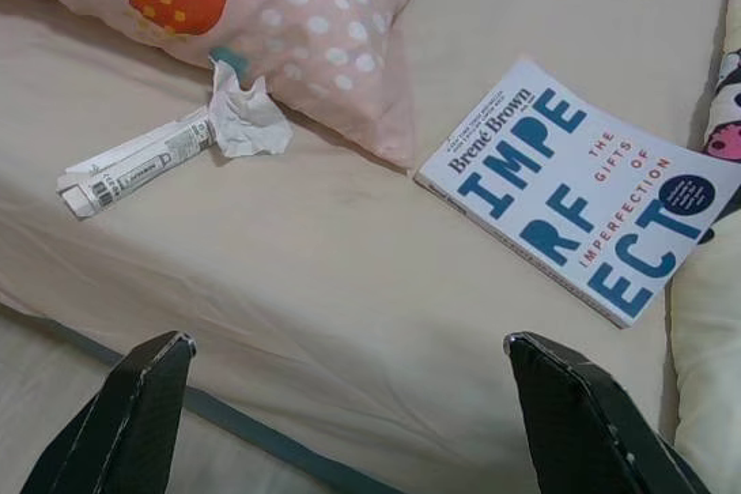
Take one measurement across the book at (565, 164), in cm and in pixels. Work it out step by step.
Actual size ≈ 20.2 cm
Endpoints: (480, 103), (689, 253)
Size in the image = √((689 − 480)² + (253 − 103)²) = 257 px
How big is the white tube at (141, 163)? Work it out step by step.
Actual size ≈ 12.7 cm
Endpoints: (64, 200), (213, 130)
Size in the image = √((213 − 64)² + (200 − 130)²) = 165 px
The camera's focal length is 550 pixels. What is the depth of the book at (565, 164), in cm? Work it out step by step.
Distance from the camera = focal length × actual size ÷ size in the image = 550 × 20.2 ÷ 257 = 43.2 cm
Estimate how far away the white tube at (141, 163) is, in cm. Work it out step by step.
Distance from the camera = focal length × actual size ÷ size in the image = 550 × 12.7 ÷ 165 = 42.3 cm
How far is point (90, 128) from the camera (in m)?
0.441
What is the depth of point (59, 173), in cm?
41.7
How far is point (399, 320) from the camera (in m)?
0.397
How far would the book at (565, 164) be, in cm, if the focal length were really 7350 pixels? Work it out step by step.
Distance from the camera = focal length × actual size ÷ size in the image = 7350 × 20.2 ÷ 257 = 577.7 cm
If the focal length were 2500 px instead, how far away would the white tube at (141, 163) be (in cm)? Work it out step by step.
Distance from the camera = focal length × actual size ÷ size in the image = 2500 × 12.7 ÷ 165 = 192.4 cm
